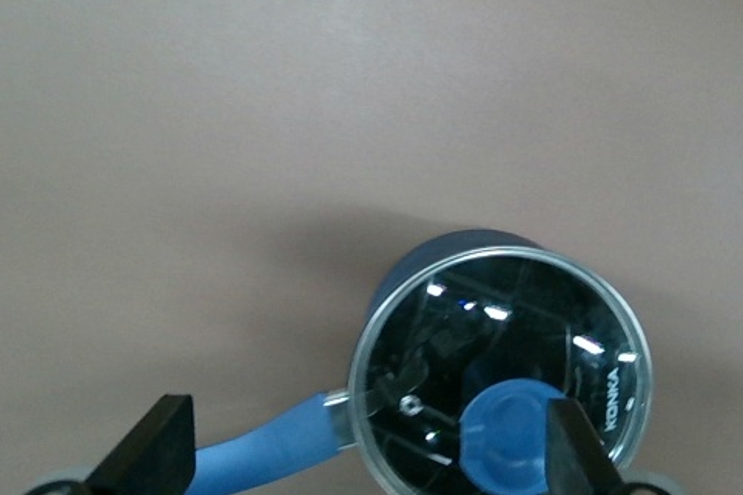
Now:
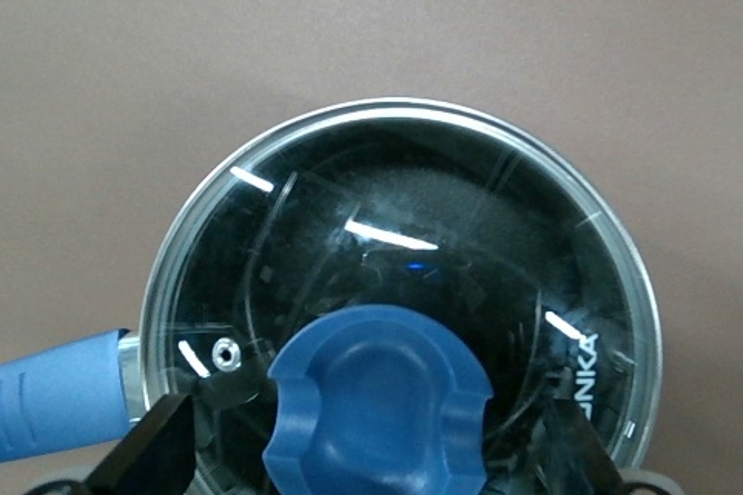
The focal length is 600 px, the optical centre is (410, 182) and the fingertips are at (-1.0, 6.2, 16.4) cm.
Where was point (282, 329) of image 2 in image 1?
[436, 382]
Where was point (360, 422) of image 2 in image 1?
[506, 436]
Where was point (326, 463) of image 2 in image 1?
[491, 459]
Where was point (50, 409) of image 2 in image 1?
[297, 446]
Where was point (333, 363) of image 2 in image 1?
[490, 409]
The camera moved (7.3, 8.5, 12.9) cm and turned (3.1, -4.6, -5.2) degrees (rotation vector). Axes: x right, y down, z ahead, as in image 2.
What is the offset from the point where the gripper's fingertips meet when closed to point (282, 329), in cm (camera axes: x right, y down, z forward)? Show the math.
Same point in image 1: (436, 382)
Lens distortion: small
Corrected for the turn = (436, 382) rotated by (-3.1, 4.6, 5.2) degrees = (465, 424)
Parallax in x = 465 - 282 = 183 px
Pixels from centre = 465 - 410 = 55 px
Depth = (focal length * move right - pixels from centre * move ahead) / parallax = (600 * 7.3 - 55 * 12.9) / 183 = (4380 - 709.5) / 183 = 3670.5 / 183 = 20.1 cm
Right of the camera = (x - centre x) * depth / focal length = (282 - 410) * 20.1 / 600 = -4.3 cm
Down from the camera = (y - centre y) * depth / focal length = (329 - 182) * 20.1 / 600 = 4.9 cm
From the fingertips = (right, down, depth) - fingertips = (-4.3, 4.9, 20.1) - (-1.0, 6.2, 16.4) = (-3.3, -1.3, 3.7) cm
Between the fingers? no
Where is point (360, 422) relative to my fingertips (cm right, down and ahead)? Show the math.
Same point in image 1: (506, 436)
Lens distortion: small
Corrected for the turn = (506, 436) rotated by (-3.1, 4.6, 5.2) degrees = (533, 490)
Parallax in x = 533 - 360 = 173 px
Pixels from centre = 533 - 410 = 123 px
Depth = (focal length * move right - pixels from centre * move ahead) / parallax = (600 * 7.3 - 123 * 12.9) / 173 = (4380 - 1586.7) / 173 = 2793.3 / 173 = 16.1 cm
Right of the camera = (x - centre x) * depth / focal length = (360 - 410) * 16.1 / 600 = -1.3 cm
Down from the camera = (y - centre y) * depth / focal length = (422 - 182) * 16.1 / 600 = 6.4 cm
From the fingertips = (right, down, depth) - fingertips = (-1.3, 6.4, 16.1) - (-1.0, 6.2, 16.4) = (-0.3, 0.2, -0.3) cm
Between the fingers? yes
